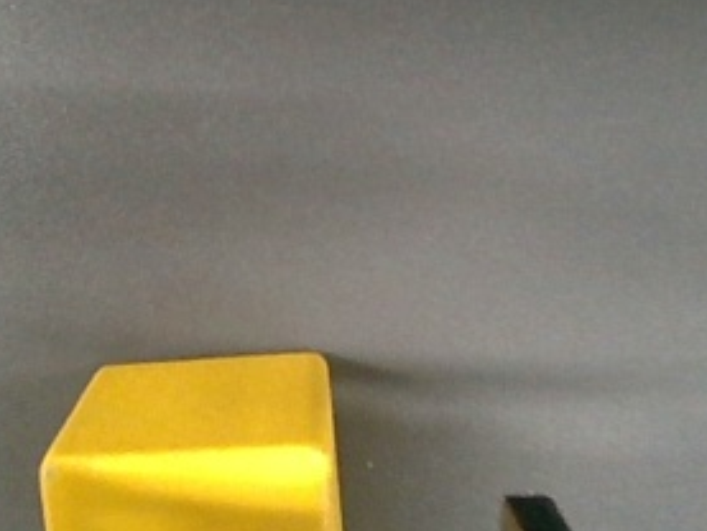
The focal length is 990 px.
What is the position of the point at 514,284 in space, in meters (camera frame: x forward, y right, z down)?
(0.207, 0.032, 0.004)

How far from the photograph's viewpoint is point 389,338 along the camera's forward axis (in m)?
0.21

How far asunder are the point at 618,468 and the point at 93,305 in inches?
4.55

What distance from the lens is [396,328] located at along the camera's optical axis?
8.20 inches

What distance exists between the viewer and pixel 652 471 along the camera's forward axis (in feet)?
0.71

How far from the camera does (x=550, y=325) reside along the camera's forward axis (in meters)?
0.21

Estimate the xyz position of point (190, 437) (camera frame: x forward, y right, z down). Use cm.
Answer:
(16.5, -2.7, 2.8)

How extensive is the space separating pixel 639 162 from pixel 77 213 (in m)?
0.11

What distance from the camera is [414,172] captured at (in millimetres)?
201

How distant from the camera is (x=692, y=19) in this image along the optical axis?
0.20 meters

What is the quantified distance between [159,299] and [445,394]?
2.47 inches

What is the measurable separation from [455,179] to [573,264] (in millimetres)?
30

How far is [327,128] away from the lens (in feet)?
0.65

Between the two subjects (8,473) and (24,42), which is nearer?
(24,42)

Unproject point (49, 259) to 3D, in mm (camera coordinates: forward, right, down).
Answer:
(201, -63, -1)

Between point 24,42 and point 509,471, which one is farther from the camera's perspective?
point 509,471

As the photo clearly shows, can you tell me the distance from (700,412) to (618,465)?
20mm

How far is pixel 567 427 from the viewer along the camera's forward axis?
21.5 centimetres

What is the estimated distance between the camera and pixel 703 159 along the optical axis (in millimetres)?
203
